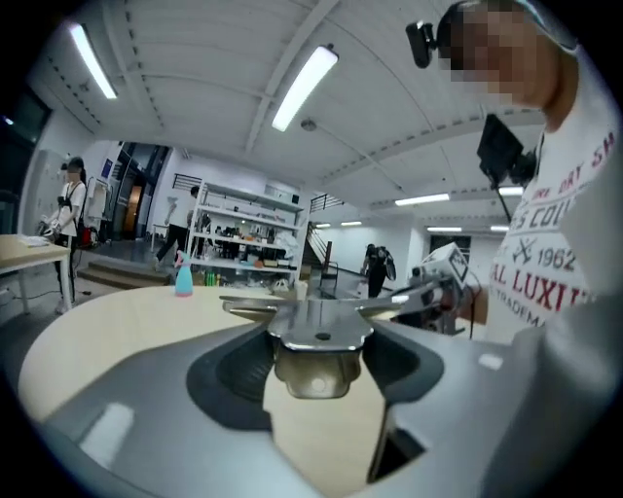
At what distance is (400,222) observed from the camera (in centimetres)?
380.0

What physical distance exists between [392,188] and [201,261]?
3.741 meters

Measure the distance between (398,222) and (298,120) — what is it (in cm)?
362.0

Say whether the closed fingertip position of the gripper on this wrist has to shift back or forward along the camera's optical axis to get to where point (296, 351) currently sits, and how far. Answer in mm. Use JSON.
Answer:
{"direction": "back", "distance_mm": 37}

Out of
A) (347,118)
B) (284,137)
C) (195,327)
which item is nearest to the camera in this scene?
(195,327)

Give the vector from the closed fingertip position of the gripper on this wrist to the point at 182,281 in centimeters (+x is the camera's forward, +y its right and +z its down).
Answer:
(40.4, -57.9, 10.0)

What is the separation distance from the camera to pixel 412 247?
3618 millimetres

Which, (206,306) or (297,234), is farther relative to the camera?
(297,234)

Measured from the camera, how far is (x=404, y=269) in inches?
143.94

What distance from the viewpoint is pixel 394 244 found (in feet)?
12.788

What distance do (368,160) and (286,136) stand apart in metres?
1.373

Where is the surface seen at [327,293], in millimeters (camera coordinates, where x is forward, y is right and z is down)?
(2792, 303, 910)

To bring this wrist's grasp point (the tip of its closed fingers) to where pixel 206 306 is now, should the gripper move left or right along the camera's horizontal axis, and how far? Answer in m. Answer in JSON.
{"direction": "left", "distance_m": 0.441}

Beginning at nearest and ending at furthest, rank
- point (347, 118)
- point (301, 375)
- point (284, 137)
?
point (301, 375) → point (347, 118) → point (284, 137)

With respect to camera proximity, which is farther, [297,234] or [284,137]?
[297,234]

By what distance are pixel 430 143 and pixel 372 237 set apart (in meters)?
3.273

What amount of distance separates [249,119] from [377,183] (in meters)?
2.552

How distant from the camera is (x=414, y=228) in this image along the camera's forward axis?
361.2 cm

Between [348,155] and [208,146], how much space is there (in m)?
2.530

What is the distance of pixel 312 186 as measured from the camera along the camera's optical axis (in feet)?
9.761

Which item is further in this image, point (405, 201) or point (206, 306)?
point (405, 201)

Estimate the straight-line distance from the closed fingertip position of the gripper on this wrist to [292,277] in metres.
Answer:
2.509

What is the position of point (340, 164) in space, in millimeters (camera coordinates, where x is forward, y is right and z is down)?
(2497, 523, -1534)

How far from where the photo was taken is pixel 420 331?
0.072 m

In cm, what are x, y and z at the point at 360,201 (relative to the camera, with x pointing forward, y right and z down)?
(372.8, 129.9, -121.4)

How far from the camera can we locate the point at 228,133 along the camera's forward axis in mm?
1907

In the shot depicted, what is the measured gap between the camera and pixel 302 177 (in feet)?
9.546
